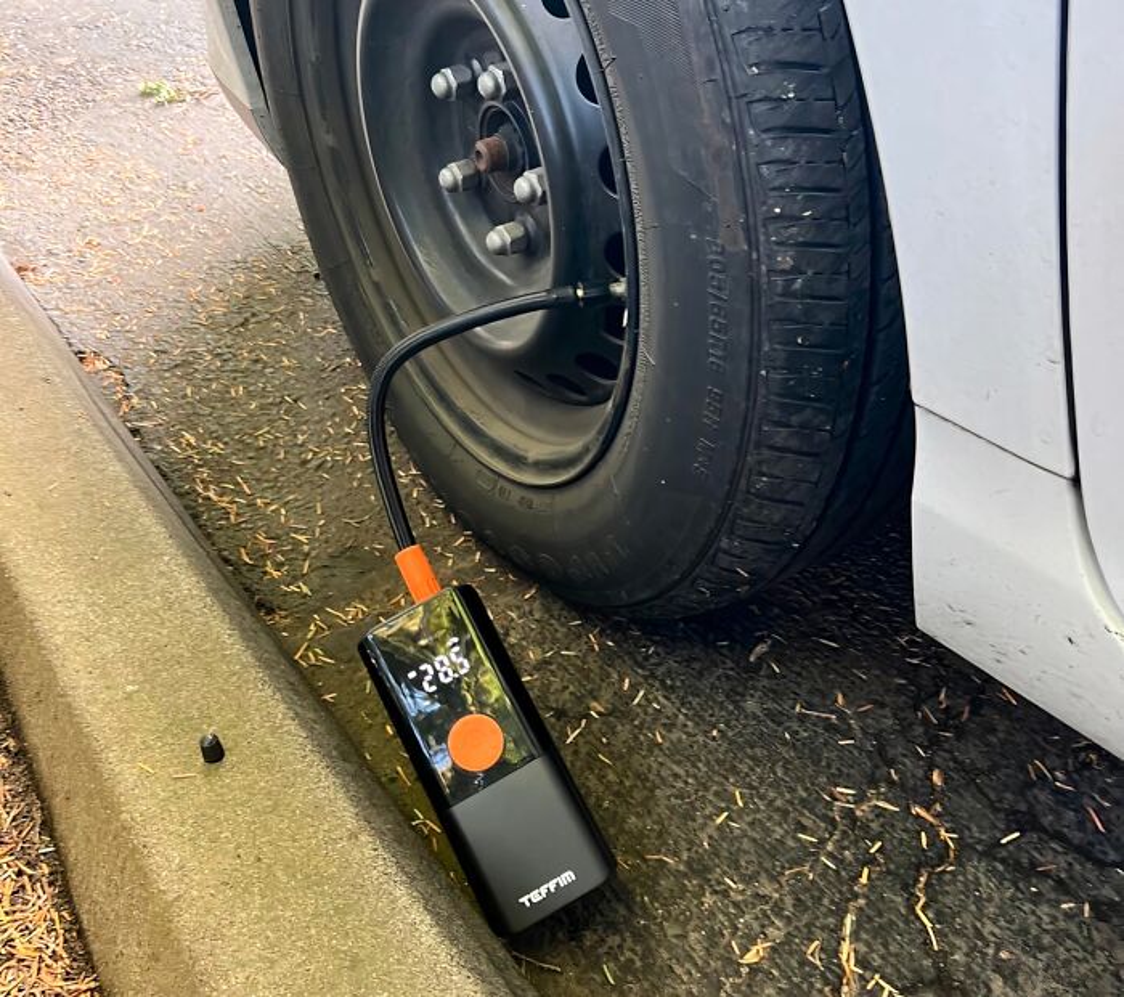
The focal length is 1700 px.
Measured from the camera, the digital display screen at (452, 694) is 82.5 cm away.
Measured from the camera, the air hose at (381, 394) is 92.5 cm away.
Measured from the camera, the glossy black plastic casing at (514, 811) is 81.1 cm away.
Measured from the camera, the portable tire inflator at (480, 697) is 82.5 cm away.
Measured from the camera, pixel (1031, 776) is 86.6 cm away.
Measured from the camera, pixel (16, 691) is 90.2 cm away.
